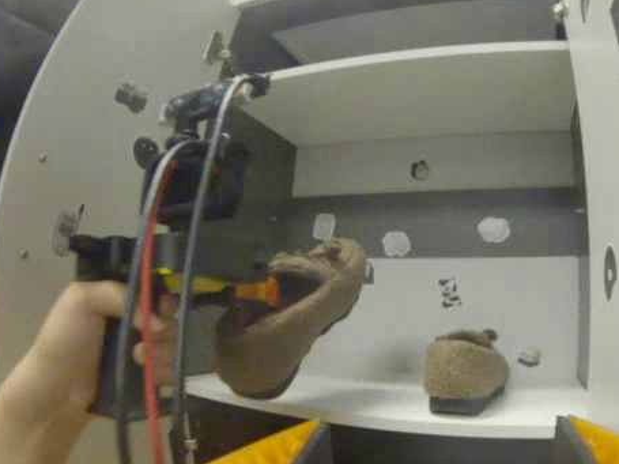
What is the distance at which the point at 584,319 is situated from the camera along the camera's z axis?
46.9cm

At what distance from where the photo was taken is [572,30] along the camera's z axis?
1.079 feet

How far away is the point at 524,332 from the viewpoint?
554 millimetres

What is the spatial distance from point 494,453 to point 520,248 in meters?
0.36

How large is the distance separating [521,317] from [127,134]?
1.923 feet

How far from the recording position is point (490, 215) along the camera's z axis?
0.61 metres

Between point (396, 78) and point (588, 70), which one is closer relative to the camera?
point (588, 70)

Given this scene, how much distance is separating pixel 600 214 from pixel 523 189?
1.182 ft

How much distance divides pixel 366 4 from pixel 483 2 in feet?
0.58

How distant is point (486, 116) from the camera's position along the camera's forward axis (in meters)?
0.59

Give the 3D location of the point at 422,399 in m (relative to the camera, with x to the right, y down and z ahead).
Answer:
(0.120, 0.220, 0.454)

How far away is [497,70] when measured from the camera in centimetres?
45.8

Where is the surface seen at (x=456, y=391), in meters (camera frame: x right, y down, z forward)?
(0.130, 0.171, 0.364)

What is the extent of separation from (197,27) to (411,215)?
46.2 cm

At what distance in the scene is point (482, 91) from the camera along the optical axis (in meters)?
0.52

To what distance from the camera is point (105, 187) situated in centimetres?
42.0

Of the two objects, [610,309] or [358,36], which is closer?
[610,309]

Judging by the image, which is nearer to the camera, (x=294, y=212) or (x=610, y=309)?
(x=610, y=309)

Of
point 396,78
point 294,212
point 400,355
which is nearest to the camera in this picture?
point 396,78

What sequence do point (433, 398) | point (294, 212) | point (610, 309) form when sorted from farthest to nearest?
point (294, 212), point (433, 398), point (610, 309)

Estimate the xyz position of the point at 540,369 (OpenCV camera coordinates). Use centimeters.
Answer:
(32.2, 22.9, 52.9)

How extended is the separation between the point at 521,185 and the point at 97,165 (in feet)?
1.89

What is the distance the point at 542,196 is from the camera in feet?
1.91
